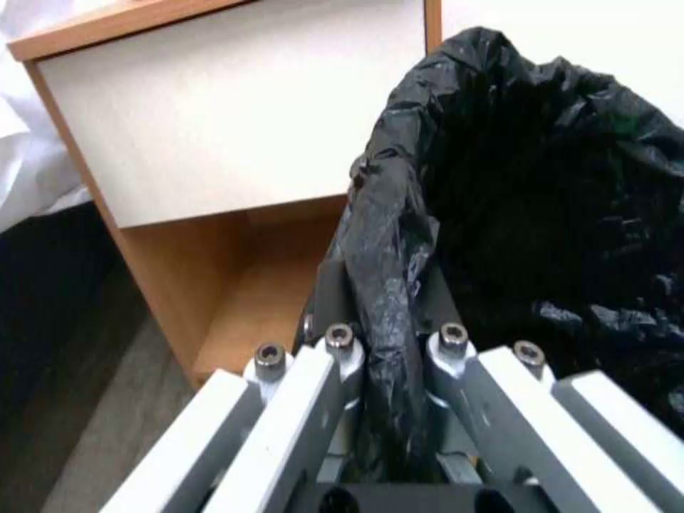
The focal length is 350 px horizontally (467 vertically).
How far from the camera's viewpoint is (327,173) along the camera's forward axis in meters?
0.351

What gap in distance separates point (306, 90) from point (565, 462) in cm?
29.7

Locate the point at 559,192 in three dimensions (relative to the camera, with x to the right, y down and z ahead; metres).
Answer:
(0.124, -0.026, 0.193)

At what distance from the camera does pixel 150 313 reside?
2.458 ft

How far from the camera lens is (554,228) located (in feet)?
0.667

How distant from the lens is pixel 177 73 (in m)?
0.316

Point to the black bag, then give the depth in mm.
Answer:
(542, 214), 200 mm

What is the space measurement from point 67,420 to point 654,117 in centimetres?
82.7

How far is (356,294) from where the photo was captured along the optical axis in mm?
103

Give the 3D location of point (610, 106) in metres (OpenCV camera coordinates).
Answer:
(0.133, -0.054, 0.167)

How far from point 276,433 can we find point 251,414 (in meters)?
0.016

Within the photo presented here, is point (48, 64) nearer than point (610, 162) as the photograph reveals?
No

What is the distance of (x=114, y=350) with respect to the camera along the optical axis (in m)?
0.698

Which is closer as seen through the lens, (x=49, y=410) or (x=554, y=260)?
(x=554, y=260)

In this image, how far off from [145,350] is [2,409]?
0.307 meters

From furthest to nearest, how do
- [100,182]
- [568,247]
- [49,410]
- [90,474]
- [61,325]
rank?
[49,410] → [90,474] → [61,325] → [100,182] → [568,247]

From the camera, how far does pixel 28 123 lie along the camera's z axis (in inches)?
14.22

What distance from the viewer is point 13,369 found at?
0.387 meters
